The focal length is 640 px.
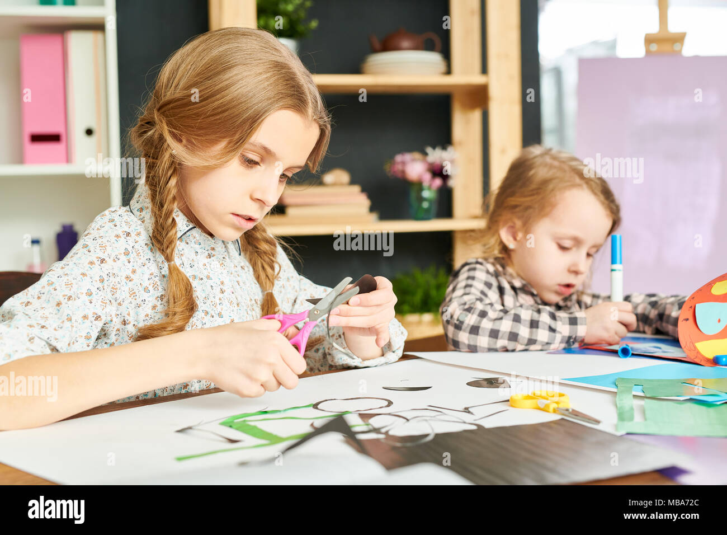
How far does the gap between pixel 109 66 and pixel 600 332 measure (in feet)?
4.91

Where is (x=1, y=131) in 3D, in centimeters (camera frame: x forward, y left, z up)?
(200, 113, 43)

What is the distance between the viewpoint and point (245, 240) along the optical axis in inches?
45.4

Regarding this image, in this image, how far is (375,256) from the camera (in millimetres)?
2365

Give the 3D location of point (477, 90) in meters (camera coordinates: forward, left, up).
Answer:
(2.19, -0.39, 0.61)

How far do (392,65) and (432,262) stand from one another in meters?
0.75

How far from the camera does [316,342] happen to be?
3.61 feet

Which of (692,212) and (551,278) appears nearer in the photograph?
(551,278)

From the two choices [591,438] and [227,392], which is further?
[227,392]

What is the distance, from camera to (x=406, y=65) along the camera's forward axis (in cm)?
204

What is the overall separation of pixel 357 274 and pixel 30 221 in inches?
43.3

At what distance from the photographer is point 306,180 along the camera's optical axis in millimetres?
2127

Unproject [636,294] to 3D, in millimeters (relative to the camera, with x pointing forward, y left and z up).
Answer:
(1331, -570, -55)

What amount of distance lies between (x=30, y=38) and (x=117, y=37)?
1.06ft

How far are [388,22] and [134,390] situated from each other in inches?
78.4

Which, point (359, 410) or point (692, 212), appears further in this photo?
point (692, 212)

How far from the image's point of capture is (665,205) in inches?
76.2

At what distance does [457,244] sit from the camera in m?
2.27

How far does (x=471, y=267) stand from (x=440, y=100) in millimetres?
1201

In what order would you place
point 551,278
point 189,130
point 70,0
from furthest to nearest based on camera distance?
point 70,0 → point 551,278 → point 189,130

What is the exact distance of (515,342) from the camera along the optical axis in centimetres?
114

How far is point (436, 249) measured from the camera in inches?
94.9
